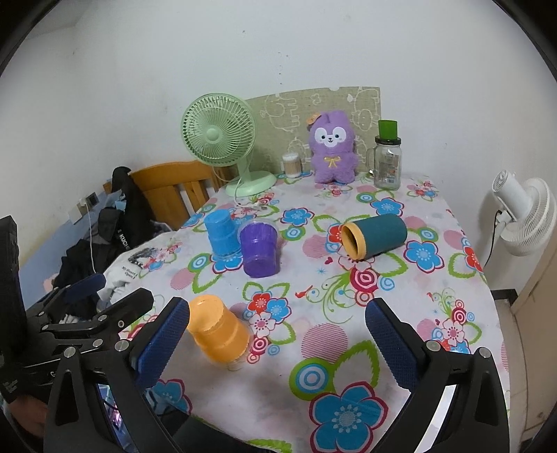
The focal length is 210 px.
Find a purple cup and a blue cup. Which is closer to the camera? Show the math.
Purple cup: at (258, 236), depth: about 34.6 cm
Blue cup: at (221, 228), depth: about 38.6 cm
Compare the depths: 34.6 < 38.6
Answer: purple cup
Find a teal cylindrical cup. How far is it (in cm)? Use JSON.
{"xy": [366, 238], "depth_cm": 31.1}
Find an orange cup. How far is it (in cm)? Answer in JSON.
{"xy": [221, 335], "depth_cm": 21.1}
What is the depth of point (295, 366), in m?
0.22
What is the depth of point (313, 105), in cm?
56.4
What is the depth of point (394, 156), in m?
0.46
